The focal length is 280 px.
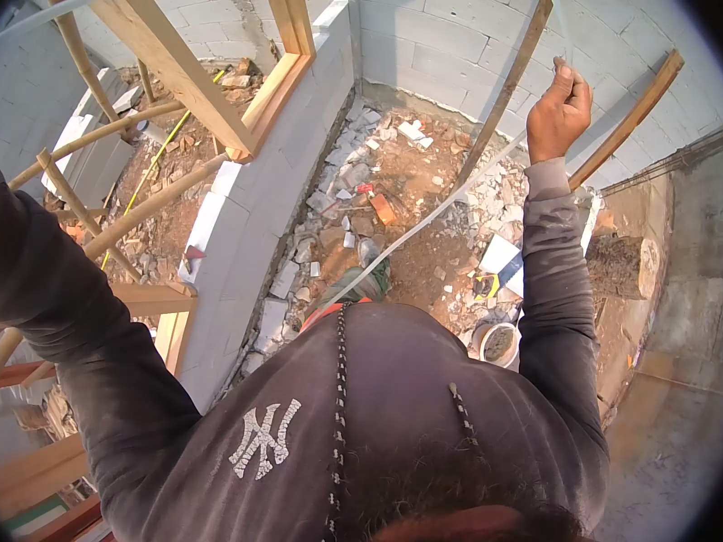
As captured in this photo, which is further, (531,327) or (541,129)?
(531,327)

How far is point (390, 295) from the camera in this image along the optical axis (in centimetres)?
140.4

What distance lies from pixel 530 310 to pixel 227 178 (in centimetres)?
83.6

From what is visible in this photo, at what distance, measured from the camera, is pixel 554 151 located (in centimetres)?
25.9

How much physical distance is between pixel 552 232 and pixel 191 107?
76.1 centimetres

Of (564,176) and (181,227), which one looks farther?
(181,227)

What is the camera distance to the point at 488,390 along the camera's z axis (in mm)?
219

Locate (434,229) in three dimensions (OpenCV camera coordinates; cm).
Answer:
(38.2, -21.8, 142.1)

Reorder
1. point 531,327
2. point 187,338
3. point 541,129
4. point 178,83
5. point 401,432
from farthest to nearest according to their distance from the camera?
point 187,338 > point 178,83 > point 531,327 > point 541,129 > point 401,432

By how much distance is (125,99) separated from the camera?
144.1 centimetres

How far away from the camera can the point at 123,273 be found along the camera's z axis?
1480 millimetres

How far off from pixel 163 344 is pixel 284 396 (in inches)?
29.20

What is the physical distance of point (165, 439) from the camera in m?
0.158

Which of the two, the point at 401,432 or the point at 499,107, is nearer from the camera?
the point at 401,432

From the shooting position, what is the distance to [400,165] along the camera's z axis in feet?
5.087

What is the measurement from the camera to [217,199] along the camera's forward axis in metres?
0.733

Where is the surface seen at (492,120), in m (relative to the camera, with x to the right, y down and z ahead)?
(0.478, -0.536, 0.815)

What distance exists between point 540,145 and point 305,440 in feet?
1.281

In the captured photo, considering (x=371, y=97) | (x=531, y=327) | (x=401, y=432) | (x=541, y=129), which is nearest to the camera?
(x=401, y=432)

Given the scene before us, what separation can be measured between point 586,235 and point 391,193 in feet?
4.277

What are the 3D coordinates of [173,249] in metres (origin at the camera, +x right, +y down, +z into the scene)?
(-1.124, -0.132, 1.397)

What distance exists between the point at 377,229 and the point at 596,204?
5.092 feet

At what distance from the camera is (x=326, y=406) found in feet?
0.642
